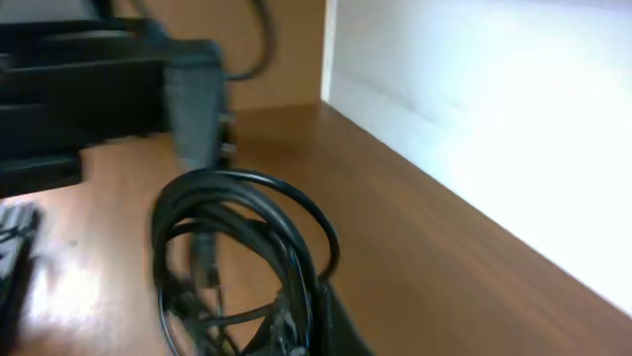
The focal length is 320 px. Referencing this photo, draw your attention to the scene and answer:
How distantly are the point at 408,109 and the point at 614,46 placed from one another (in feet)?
1.28

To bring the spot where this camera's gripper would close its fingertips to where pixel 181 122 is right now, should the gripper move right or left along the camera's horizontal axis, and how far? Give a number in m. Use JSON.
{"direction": "left", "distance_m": 0.047}

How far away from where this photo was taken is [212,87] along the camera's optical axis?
0.393 ft

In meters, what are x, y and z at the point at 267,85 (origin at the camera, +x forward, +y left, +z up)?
(0.989, 0.142, 0.284)

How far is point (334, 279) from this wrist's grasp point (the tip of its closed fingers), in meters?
0.39

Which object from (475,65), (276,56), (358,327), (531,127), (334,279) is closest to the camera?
(358,327)

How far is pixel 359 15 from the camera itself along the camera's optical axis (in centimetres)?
86.6

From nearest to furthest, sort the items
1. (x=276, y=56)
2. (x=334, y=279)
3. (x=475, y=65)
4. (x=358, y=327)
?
1. (x=358, y=327)
2. (x=334, y=279)
3. (x=475, y=65)
4. (x=276, y=56)

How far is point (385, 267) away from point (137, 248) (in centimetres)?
37.9

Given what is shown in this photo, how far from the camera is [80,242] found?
48.8 cm

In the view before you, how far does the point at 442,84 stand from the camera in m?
0.66

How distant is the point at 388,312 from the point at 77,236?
48.4cm

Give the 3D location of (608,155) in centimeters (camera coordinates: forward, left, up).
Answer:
(43.5, -40.4, 3.0)

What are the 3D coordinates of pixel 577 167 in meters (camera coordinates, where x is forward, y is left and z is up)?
(0.471, -0.391, 0.015)

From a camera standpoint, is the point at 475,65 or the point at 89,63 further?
the point at 475,65

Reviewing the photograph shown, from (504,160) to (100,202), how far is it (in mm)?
730

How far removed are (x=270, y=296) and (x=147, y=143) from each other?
21.16 inches

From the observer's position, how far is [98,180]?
2.064ft

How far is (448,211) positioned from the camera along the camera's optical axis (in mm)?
624

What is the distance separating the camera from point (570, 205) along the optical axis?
0.49 metres

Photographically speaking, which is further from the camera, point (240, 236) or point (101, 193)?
point (101, 193)

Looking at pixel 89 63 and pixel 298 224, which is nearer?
pixel 89 63

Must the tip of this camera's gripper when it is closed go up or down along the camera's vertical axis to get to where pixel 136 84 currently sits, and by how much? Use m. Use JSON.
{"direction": "up", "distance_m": 0.071}

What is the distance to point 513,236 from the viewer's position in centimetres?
57.3

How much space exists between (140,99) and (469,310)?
1.538 ft

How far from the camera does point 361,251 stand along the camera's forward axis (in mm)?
515

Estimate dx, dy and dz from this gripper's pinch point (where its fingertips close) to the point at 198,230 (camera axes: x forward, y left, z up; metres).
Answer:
(0.016, 0.039, 0.017)
